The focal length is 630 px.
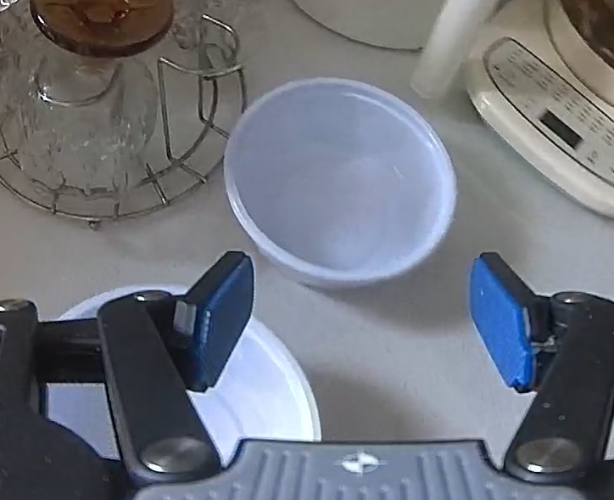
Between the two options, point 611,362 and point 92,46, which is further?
point 92,46

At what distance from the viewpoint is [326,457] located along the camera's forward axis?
0.066 metres

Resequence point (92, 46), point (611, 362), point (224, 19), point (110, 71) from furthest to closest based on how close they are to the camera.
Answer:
1. point (224, 19)
2. point (110, 71)
3. point (92, 46)
4. point (611, 362)

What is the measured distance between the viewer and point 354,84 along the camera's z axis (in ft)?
1.137

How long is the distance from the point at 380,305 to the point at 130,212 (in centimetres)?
14.4

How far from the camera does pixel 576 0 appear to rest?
0.371 metres

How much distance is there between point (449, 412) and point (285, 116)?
18.1 cm

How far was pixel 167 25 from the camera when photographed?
0.236 metres

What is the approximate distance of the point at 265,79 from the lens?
15.58 inches

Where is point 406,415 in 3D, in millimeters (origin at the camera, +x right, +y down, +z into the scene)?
(49, 87, 320)

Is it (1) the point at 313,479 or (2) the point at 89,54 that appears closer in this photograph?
(1) the point at 313,479

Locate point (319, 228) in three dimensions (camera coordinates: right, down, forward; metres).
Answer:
(0.007, -0.012, 0.358)

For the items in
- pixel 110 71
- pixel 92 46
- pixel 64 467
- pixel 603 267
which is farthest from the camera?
pixel 603 267

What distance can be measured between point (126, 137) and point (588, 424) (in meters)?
0.249

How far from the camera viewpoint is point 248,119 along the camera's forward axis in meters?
0.324

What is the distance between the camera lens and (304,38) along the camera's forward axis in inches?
16.37

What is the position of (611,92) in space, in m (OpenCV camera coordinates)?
(0.205, -0.100, 0.385)

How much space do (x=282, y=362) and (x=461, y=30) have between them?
0.674ft

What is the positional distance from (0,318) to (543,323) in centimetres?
9.2

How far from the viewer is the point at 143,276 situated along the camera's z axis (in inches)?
12.95

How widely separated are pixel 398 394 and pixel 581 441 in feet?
0.868

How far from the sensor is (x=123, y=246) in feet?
1.093

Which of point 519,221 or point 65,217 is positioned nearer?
point 65,217
